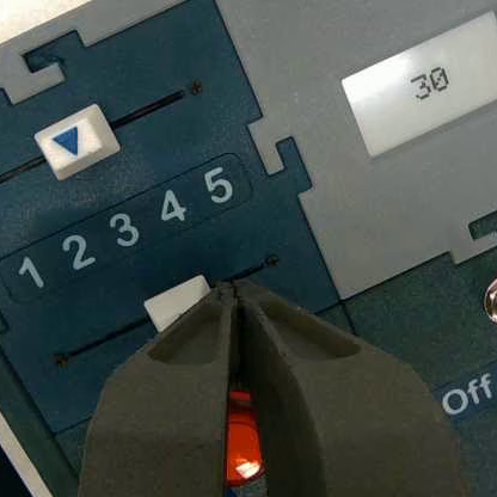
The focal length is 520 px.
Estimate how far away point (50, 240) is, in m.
0.149
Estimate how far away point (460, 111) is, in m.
0.153
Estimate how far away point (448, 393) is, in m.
0.170
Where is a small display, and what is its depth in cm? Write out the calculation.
Position in the image: (449, 75)
Opposite edges: (415, 46), (449, 121)
Size in the image = sqrt((449 - 415)**2 + (121 - 46)**2) = 82 px
Physical size ~ 2.4 cm
Distance from the camera = focal length * physical size / size in the image = 520 * 2.4 / 82 = 15.2 cm
